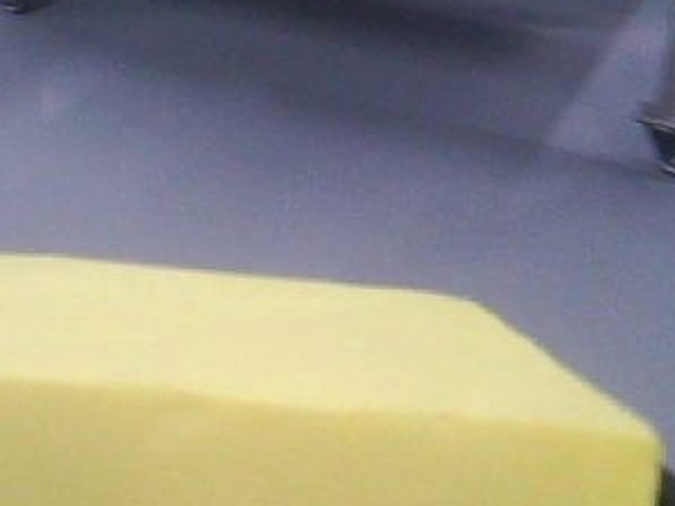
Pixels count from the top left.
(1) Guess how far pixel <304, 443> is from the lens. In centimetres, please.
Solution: 8.2
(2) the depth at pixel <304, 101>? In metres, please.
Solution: 2.135
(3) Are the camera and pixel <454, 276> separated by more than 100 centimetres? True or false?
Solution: True
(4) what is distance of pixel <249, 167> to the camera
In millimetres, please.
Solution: 1959
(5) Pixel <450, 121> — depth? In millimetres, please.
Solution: 2083
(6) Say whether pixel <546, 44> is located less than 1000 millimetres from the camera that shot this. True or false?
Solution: False
